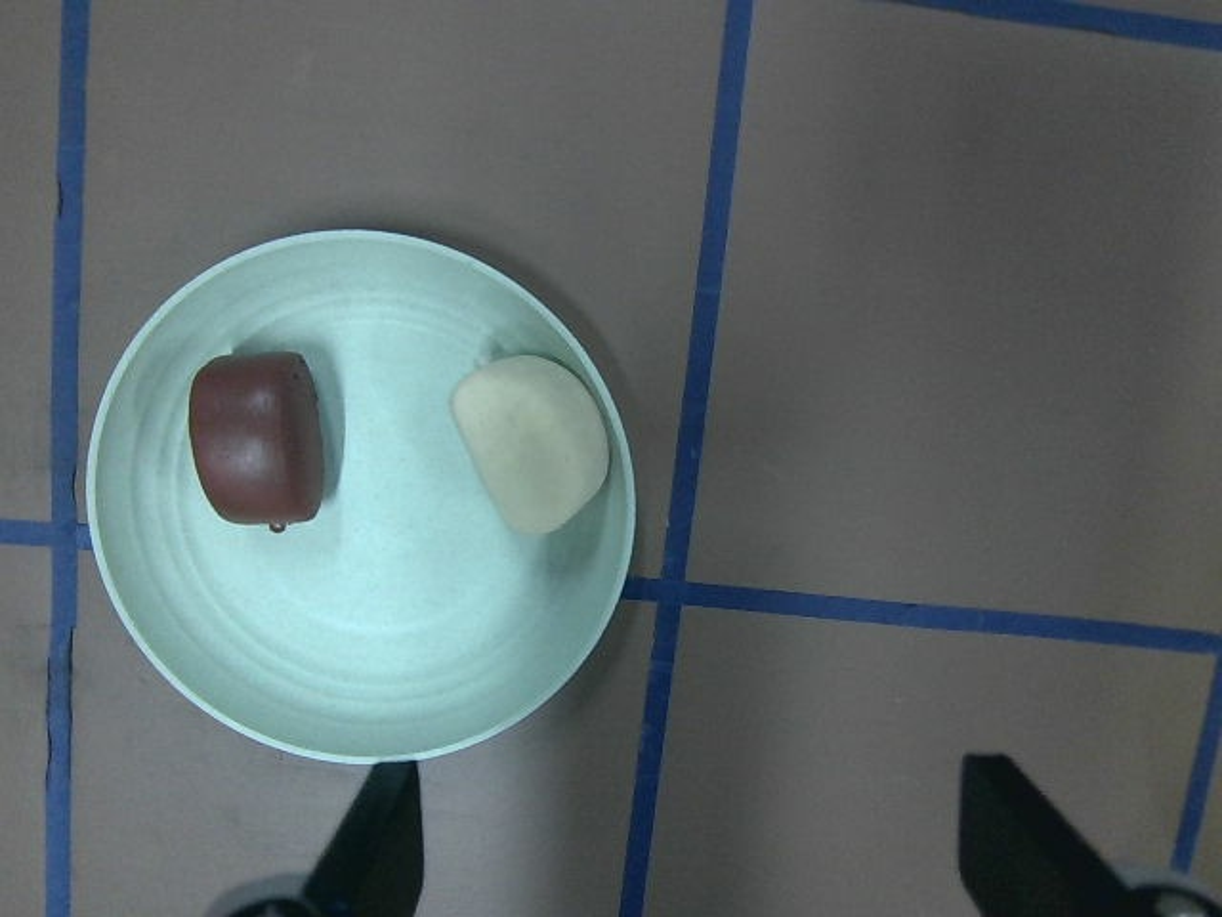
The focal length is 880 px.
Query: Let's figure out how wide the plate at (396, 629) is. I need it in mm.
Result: approximately 198 mm
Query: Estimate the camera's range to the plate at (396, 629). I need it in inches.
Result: approximately 14.1 in
